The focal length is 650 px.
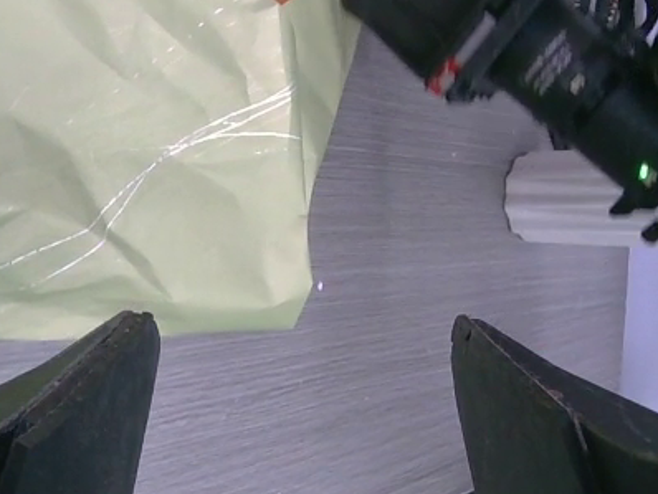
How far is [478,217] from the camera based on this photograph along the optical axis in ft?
1.80

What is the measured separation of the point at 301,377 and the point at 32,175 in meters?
0.23

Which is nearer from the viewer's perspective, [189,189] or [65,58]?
[65,58]

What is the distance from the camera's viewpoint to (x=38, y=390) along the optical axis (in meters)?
0.09

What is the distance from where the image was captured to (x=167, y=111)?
28.0 centimetres

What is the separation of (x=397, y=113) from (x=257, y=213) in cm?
18.0

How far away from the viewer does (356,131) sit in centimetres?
43.6

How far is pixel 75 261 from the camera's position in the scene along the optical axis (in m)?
0.27

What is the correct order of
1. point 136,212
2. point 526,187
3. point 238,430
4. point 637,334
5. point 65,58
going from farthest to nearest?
point 637,334 → point 526,187 → point 238,430 → point 136,212 → point 65,58

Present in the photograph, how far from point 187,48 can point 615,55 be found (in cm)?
20.7

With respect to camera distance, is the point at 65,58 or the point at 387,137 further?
the point at 387,137

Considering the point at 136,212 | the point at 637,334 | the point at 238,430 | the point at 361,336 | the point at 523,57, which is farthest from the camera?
the point at 637,334

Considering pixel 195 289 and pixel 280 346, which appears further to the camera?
pixel 280 346

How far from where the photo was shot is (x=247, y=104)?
0.998ft

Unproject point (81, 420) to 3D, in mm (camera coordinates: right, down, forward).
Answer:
(-38, 26, 98)

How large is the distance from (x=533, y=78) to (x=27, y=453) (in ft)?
1.03

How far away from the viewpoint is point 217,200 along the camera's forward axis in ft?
1.01

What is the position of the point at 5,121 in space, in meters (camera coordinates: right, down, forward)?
(-0.121, -0.047, 0.239)

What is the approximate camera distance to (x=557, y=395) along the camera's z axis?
0.09 meters

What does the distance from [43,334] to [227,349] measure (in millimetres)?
120

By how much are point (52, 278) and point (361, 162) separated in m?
0.23

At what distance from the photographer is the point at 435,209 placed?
50.5 cm

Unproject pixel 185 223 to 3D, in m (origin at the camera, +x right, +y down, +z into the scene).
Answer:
(-0.066, -0.011, 0.300)
